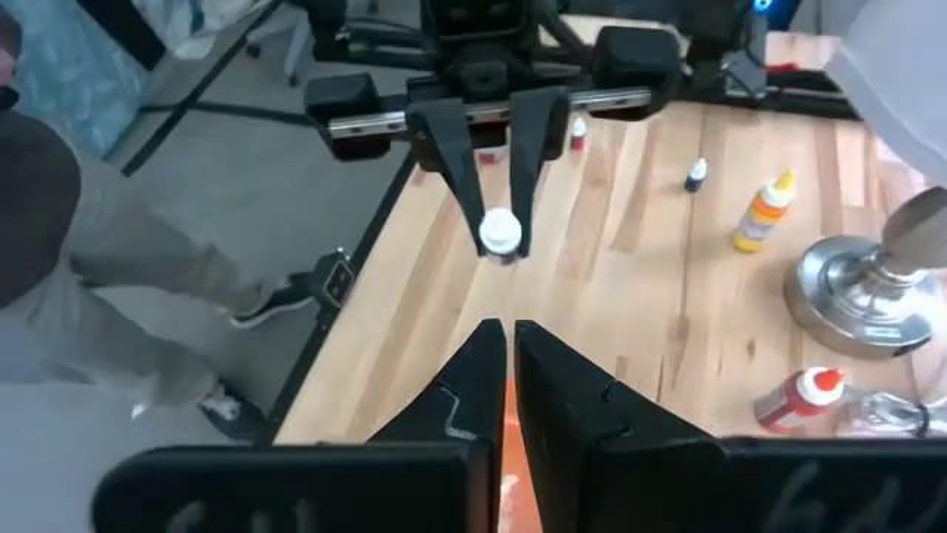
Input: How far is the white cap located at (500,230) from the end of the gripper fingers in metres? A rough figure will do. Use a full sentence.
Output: The gap from the gripper tips to the white cap located at (500,230) is around 0.11 m.
